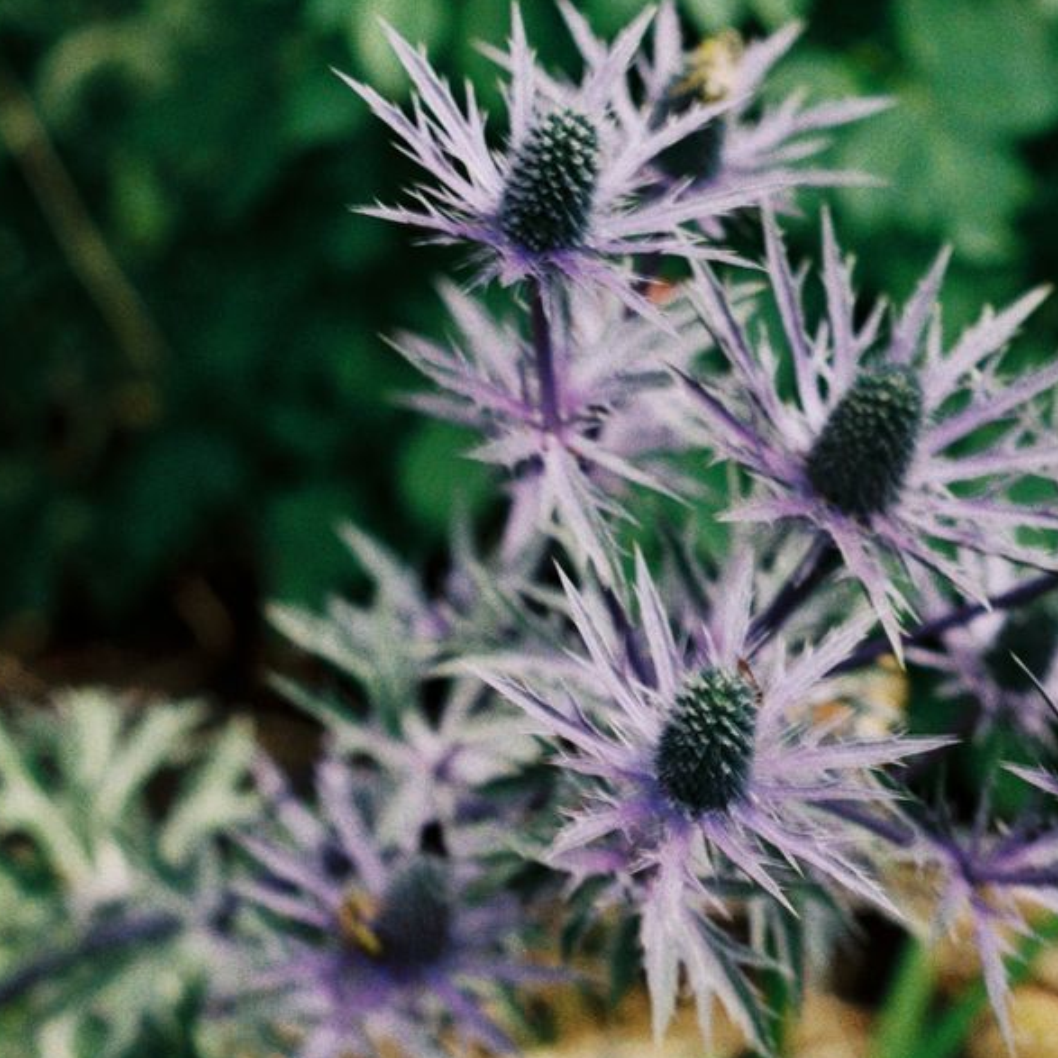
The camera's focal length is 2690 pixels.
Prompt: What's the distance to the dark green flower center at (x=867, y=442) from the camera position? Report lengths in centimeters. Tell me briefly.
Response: 39.4 cm.

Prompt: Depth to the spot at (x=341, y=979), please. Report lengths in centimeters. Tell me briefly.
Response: Roughly 45.8 cm.

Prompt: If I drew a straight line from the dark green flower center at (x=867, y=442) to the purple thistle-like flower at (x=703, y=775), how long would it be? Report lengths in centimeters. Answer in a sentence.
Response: My estimate is 5.4 cm.

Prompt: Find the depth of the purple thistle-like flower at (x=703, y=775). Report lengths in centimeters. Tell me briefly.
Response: 38.9 cm from the camera.

